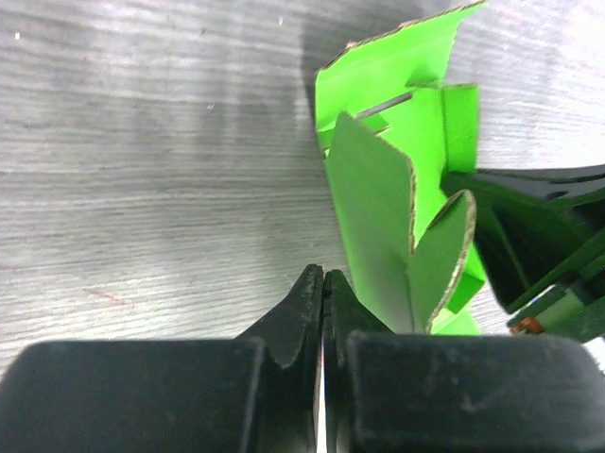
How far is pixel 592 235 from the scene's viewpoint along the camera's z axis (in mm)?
142

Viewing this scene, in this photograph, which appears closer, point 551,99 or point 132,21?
point 132,21

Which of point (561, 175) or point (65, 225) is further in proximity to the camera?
point (561, 175)

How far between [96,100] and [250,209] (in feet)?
0.226

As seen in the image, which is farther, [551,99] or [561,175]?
[551,99]

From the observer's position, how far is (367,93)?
0.181 meters

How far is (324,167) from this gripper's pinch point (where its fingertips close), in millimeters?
59

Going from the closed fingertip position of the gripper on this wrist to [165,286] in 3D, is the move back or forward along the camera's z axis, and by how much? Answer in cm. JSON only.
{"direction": "forward", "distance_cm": 1.9}

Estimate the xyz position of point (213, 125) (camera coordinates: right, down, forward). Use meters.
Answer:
(-0.033, -0.038, 0.156)

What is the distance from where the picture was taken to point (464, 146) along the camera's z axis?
0.207 metres

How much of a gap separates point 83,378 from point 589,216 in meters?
0.163

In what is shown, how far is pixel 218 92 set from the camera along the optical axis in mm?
153

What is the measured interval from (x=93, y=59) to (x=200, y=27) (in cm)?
3.7

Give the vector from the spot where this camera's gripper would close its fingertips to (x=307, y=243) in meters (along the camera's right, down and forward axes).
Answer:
(-0.004, -0.011, 0.048)

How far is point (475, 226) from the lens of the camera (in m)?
0.210

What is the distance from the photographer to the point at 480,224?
206 millimetres

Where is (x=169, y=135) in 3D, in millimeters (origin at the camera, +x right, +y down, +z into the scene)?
(-48, -33, 150)

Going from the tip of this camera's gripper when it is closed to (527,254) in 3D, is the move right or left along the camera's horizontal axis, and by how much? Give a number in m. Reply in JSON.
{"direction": "right", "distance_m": 0.096}

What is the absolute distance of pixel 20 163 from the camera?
0.431 feet

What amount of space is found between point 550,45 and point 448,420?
0.283 metres

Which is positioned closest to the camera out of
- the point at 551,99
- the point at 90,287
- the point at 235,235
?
the point at 90,287

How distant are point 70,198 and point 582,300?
184 mm

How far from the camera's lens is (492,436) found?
0.028 metres

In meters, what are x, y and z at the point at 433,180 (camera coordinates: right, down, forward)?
(0.073, -0.025, 0.222)

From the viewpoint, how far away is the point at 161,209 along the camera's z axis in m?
0.157

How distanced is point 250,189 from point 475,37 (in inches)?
5.66

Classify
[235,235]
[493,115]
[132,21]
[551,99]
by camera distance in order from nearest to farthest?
[132,21]
[235,235]
[493,115]
[551,99]
